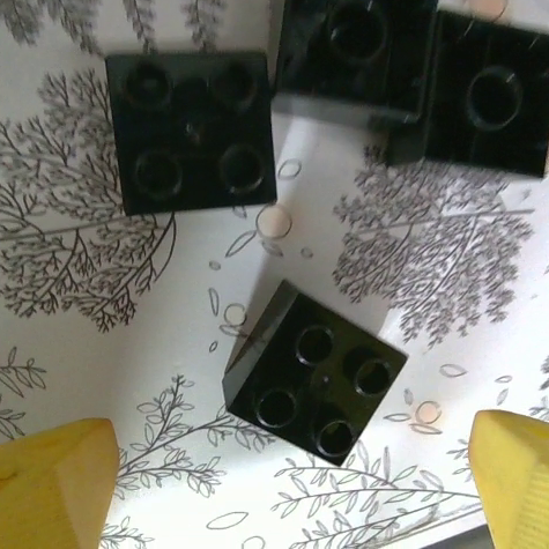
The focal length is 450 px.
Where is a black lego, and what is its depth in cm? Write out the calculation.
Pixel: (310, 376)
Endpoints: (274, 433), (345, 319)
Apparent size = sqrt((345 - 274)^2 + (433 - 319)^2) = 134 px
Actual size: about 3.0 cm
Depth = focal length * actual size / apparent size = 450 * 3.0 / 134 = 10.1 cm
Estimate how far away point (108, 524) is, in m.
0.116
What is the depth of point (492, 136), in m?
0.099
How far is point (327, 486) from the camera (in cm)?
12.7
